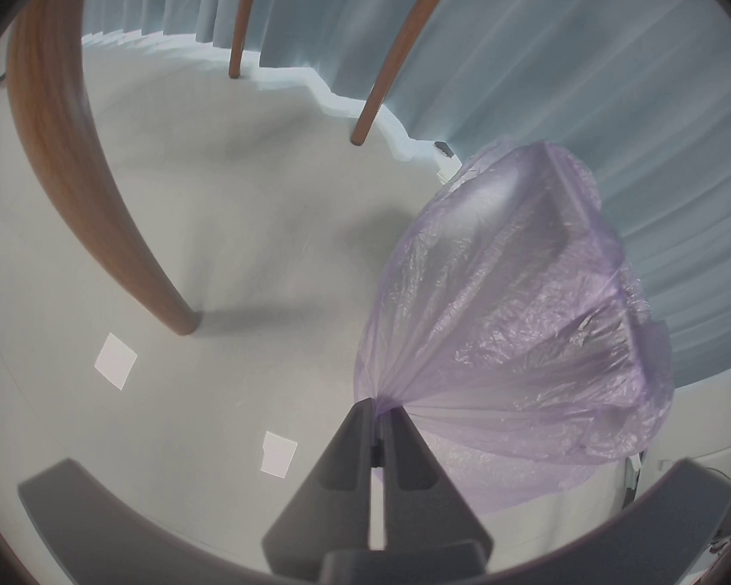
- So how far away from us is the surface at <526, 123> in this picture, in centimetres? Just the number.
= 35
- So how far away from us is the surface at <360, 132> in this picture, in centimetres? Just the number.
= 38
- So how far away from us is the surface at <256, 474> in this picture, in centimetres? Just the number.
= 20
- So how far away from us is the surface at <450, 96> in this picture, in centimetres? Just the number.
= 37
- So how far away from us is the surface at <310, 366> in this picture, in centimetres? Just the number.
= 25
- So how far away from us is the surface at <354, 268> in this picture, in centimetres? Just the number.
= 31
